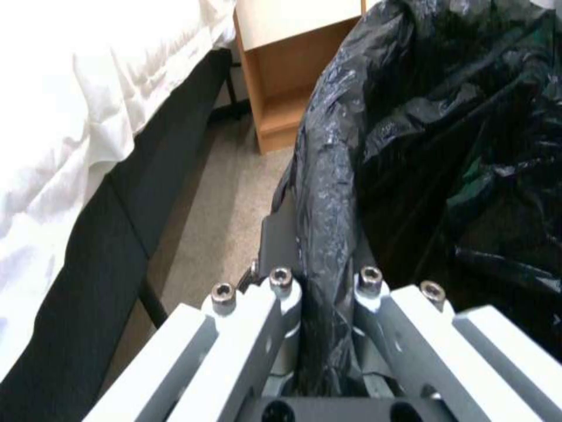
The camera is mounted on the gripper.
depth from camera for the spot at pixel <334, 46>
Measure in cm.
Estimated at 116.2 cm.

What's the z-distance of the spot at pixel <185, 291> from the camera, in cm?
68.3 cm from the camera.

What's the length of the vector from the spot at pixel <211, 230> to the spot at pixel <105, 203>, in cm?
About 46.2 cm, straight-line.

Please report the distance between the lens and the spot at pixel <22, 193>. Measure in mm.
Around 206 mm.

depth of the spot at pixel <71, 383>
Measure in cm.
Approximately 28.3 cm.

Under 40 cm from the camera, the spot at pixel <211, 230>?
Nope

